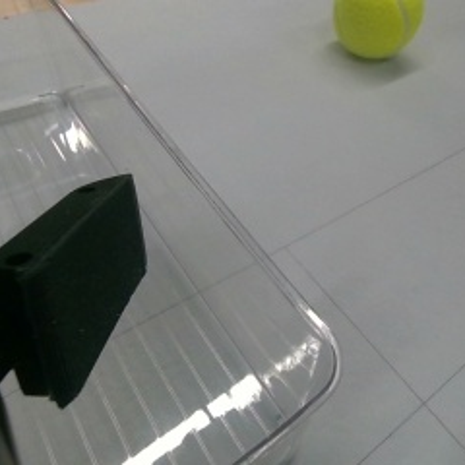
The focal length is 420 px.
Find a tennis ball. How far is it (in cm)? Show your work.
Position in the image: (376, 24)
Opposite edges: (336, 29), (417, 29)
Span in the image = 417 − 336 = 81 px
Actual span ≈ 5.9 cm
Distance from the camera = focal length × actual span / span in the image = 420 × 5.9 / 81 = 30.6 cm
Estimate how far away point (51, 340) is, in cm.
6.5
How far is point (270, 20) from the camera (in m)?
0.358
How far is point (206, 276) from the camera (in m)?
0.185
